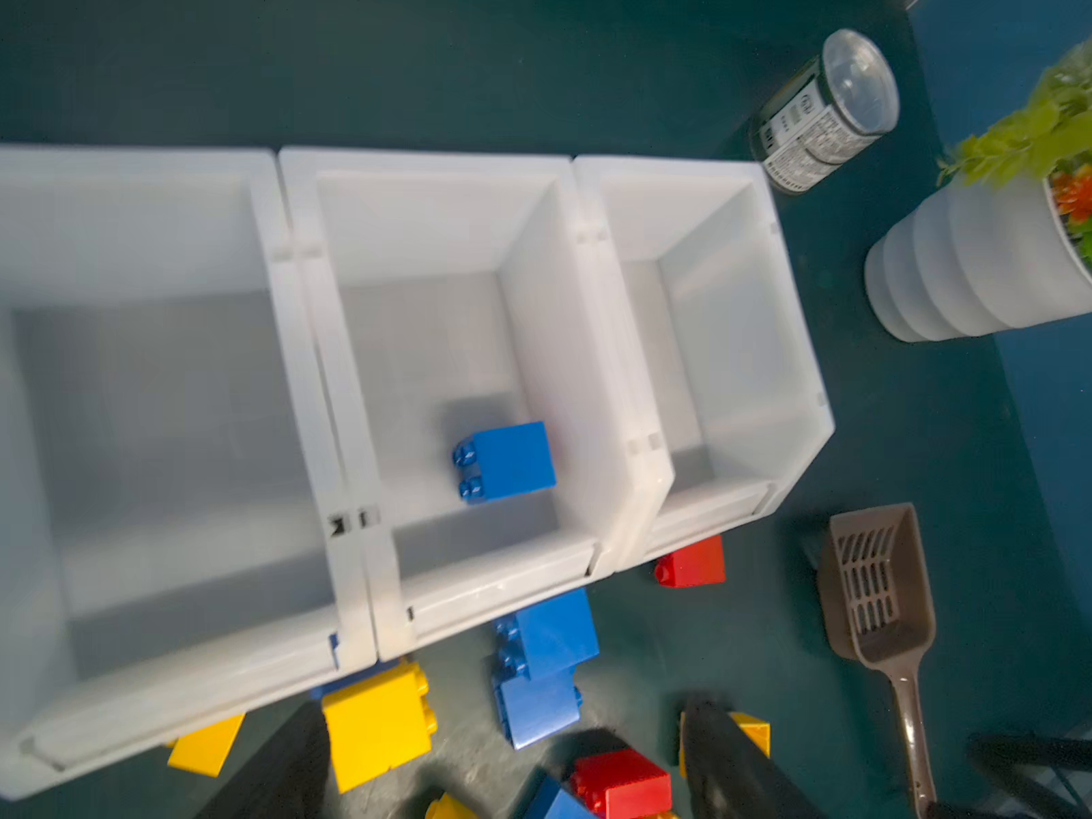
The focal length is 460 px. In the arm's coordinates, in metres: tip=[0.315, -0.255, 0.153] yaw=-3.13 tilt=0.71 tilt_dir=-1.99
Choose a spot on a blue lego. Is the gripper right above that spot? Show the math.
Blue lego: pixel (501, 458)
Going straight down, the gripper lands at: (418, 617)
Offset right in the image ≈ 0.040 m
Offset up in the image ≈ 0.063 m
Image right, in the arm's axes = (cos(yaw), sin(yaw)) = (cos(-3.13), sin(-3.13)) = (-1.000, -0.012)
Image up, in the arm's axes = (-sin(yaw), cos(yaw)) = (0.012, -1.000)
Move = offset right × image right + offset up × image up = 0.040 × (-1.000, -0.012) + 0.063 × (0.012, -1.000) = (-0.039, -0.063) m
New position = tip + move = (0.315, -0.255) + (-0.039, -0.063) = (0.276, -0.318) m
Length of the move = √((-0.039)² + (-0.063)²) = 0.074 m
Lined up (within 0.02 m)? 0.074 ≥ 0.02, so no
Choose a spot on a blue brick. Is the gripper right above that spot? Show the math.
Blue brick: pixel (537, 703)
Going straight down, the gripper lands at: (418, 617)
Offset right in the image ≈ 0.065 m
Offset up in the image ≈ -0.048 m
Image right, in the arm's axes = (cos(yaw), sin(yaw)) = (cos(-3.13), sin(-3.13)) = (-1.000, -0.012)
Image up, in the arm's axes = (-sin(yaw), cos(yaw)) = (0.012, -1.000)
Move = offset right × image right + offset up × image up = 0.065 × (-1.000, -0.012) + (-0.048) × (0.012, -1.000) = (-0.066, 0.047) m
New position = tip + move = (0.315, -0.255) + (-0.066, 0.047) = (0.249, -0.208) m
Length of the move = √((-0.066)² + 0.047²) = 0.081 m
Lined up (within 0.02 m)? 0.081 ≥ 0.02, so no
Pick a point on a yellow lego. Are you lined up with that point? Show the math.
Yellow lego: pixel (378, 712)
Going straight down, the gripper lands at: (418, 617)
Offset right in the image ≈ -0.012 m
Offset up in the image ≈ -0.037 m
Image right, in the arm's axes = (cos(yaw), sin(yaw)) = (cos(-3.13), sin(-3.13)) = (-1.000, -0.012)
Image up, in the arm's axes = (-sin(yaw), cos(yaw)) = (0.012, -1.000)
Move = offset right × image right + offset up × image up = -0.012 × (-1.000, -0.012) + (-0.037) × (0.012, -1.000) = (0.012, 0.037) m
New position = tip + move = (0.315, -0.255) + (0.012, 0.037) = (0.327, -0.218) m
Length of the move = √(0.012² + 0.037²) = 0.039 m
Lined up (within 0.02 m)? 0.039 ≥ 0.02, so no
